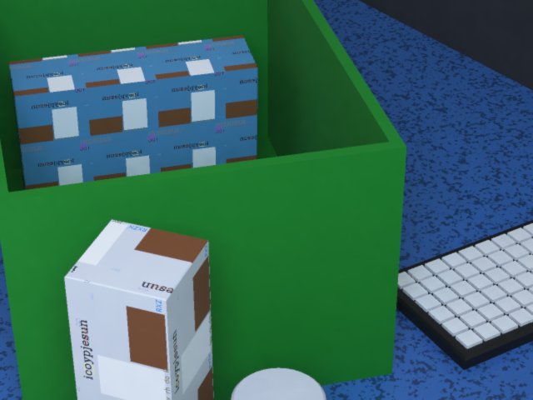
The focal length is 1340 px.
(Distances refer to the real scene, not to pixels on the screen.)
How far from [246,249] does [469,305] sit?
255mm

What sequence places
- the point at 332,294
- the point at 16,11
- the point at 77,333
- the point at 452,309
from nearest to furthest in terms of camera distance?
1. the point at 77,333
2. the point at 332,294
3. the point at 452,309
4. the point at 16,11

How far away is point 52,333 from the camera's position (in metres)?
1.003

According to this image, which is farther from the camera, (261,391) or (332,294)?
(332,294)

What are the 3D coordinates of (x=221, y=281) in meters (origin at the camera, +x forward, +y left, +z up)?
(1.014, 0.034, -0.061)

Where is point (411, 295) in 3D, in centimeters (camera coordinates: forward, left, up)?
(117.0, -12.7, -8.3)

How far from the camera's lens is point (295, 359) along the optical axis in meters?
1.076

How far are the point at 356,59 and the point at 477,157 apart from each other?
24.6cm

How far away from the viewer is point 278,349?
1.066 metres

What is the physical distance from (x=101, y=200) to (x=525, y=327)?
401 millimetres

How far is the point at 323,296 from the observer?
104.7 cm

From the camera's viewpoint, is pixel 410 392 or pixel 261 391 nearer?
pixel 261 391

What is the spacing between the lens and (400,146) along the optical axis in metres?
0.989

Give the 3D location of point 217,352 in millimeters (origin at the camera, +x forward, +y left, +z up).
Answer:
(1052, 38, -120)

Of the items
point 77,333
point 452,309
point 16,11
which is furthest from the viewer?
point 16,11

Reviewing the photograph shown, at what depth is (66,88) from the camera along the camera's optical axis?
3.920 ft

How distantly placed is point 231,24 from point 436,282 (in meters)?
0.346

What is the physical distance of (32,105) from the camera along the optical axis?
1194mm

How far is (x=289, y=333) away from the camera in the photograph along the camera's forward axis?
1059 millimetres

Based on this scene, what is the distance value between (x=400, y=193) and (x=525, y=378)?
0.211 metres

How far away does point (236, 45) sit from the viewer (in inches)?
49.54

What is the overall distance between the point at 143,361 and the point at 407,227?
0.464m
